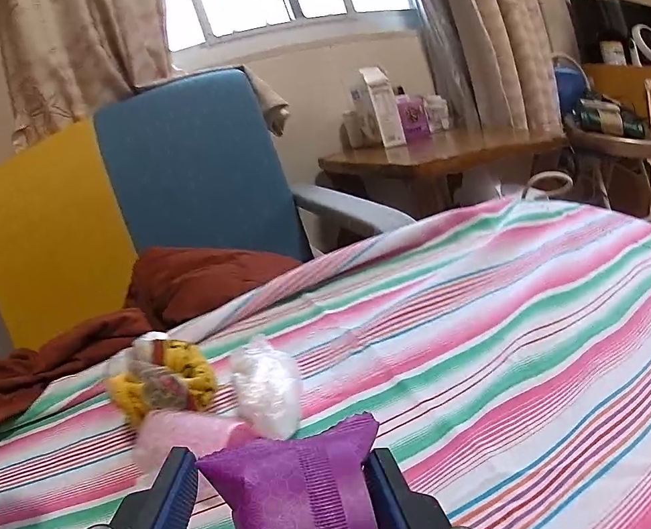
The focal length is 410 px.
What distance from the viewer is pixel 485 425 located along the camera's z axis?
0.644 ft

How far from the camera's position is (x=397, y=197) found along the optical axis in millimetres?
958

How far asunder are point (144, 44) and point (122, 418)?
988mm

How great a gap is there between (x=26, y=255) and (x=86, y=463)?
2.496 feet

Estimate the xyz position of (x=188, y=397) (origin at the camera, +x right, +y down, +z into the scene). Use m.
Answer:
(-0.083, 0.079, 0.230)

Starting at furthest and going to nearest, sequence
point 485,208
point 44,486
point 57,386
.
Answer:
point 485,208, point 57,386, point 44,486

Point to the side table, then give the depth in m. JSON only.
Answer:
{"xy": [436, 157], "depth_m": 0.837}

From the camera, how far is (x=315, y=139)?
127.6 cm

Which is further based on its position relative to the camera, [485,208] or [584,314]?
[485,208]

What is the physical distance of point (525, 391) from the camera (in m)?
0.211

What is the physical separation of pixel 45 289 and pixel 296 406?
2.734 feet

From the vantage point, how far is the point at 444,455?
0.608 feet

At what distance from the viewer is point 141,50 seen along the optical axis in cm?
89.5

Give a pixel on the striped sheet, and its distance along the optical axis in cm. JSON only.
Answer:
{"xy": [557, 381], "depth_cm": 21.2}

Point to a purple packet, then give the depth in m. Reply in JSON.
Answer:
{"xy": [309, 522], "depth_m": 0.087}

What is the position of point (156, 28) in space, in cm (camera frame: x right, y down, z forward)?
(-41.5, -65.6, 90.7)

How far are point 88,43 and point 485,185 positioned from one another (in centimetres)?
104.2

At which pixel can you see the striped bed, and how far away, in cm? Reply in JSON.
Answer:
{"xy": [590, 348], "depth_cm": 23.0}

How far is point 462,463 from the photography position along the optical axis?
177mm

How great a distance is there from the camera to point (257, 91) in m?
0.978

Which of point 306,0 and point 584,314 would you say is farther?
point 306,0
